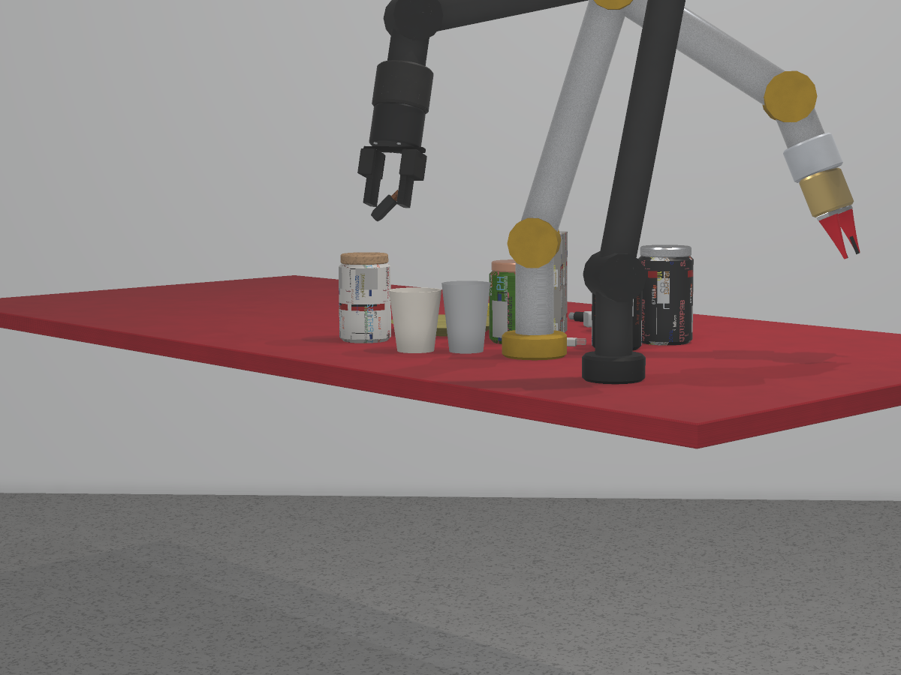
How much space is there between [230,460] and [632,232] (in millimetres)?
3216

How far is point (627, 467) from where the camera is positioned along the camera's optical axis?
16.682ft

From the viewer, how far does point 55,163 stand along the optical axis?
200.12 inches

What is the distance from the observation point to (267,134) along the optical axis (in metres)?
5.03

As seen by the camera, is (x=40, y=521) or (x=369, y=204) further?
(x=40, y=521)

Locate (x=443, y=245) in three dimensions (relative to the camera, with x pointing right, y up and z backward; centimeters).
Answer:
(-2.2, 28.6, -503.6)

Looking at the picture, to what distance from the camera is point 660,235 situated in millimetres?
4988

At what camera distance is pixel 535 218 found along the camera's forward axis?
2354 millimetres

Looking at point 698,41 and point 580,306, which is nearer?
point 698,41

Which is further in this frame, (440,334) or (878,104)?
(878,104)

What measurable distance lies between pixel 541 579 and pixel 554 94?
5.188 ft

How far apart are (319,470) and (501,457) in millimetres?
583

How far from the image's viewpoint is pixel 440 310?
10.064 feet

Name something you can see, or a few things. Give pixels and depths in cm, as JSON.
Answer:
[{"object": "jar", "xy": [667, 295], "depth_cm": 251.8}, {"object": "plug", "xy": [575, 341], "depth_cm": 252.6}]

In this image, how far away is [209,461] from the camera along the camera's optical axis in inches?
203.55

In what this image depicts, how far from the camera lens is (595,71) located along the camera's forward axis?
2.33m

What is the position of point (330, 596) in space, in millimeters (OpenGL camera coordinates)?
(-298, -646, -4027)

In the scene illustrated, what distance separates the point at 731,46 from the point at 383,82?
556 mm
